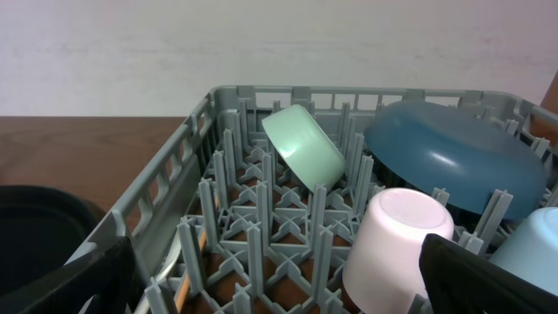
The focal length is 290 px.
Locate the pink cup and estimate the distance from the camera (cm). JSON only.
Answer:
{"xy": [397, 245], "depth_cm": 19.2}

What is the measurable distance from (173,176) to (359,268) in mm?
214

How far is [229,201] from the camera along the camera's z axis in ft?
1.118

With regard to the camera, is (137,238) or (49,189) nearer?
(137,238)

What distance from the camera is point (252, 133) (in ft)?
1.585

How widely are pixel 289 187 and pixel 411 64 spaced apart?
1.171ft

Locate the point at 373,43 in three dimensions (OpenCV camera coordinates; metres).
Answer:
(0.175, -0.211, 0.526)

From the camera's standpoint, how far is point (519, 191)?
0.269m

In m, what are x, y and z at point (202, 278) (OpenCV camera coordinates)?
(-0.067, 0.106, 0.247)

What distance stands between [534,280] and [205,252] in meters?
0.270

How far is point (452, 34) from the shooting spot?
20.30 inches

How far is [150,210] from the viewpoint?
0.263 metres

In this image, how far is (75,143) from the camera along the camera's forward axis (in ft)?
1.683

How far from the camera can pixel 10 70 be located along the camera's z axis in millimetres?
567

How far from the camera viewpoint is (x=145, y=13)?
50.9 centimetres

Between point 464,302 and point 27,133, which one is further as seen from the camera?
point 27,133

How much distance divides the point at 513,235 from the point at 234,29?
49.6 centimetres

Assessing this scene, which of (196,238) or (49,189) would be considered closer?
(196,238)
